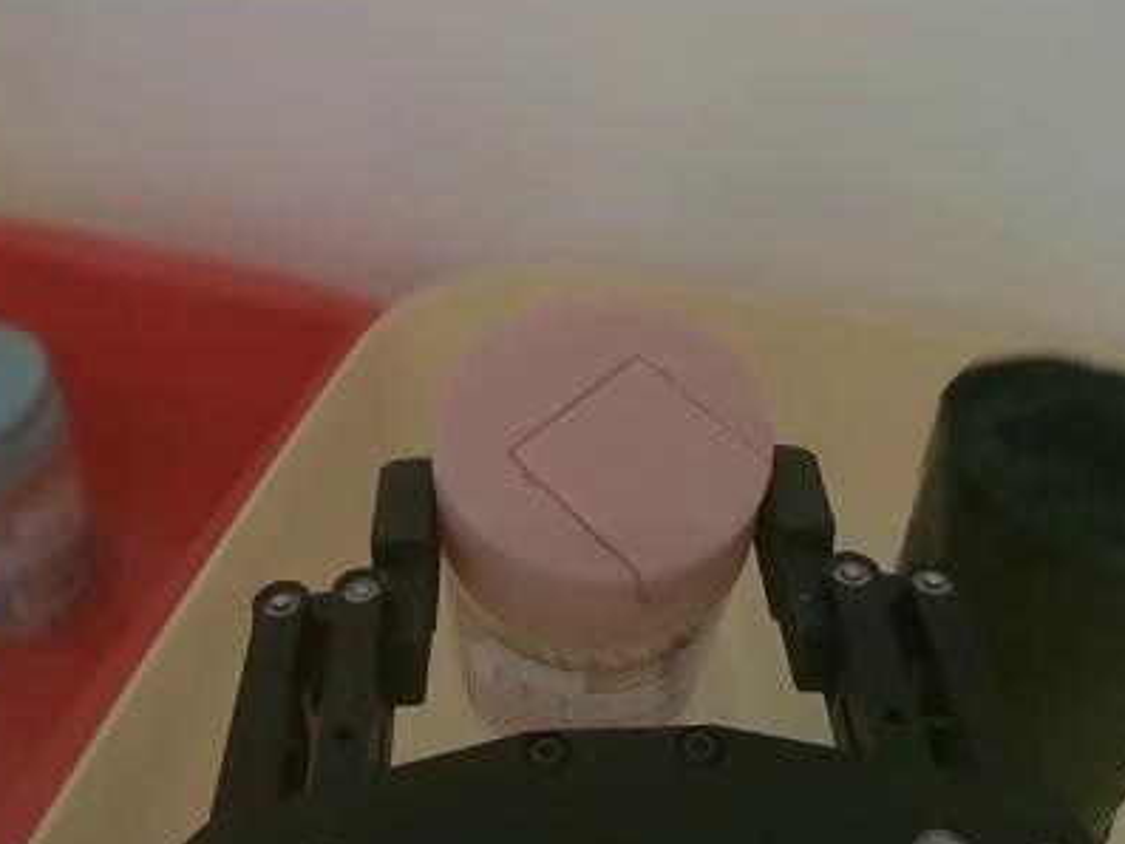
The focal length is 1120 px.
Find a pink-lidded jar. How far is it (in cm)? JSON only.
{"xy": [602, 434], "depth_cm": 15.3}
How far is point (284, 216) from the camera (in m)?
0.38
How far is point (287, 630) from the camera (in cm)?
14.2
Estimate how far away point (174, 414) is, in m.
0.37
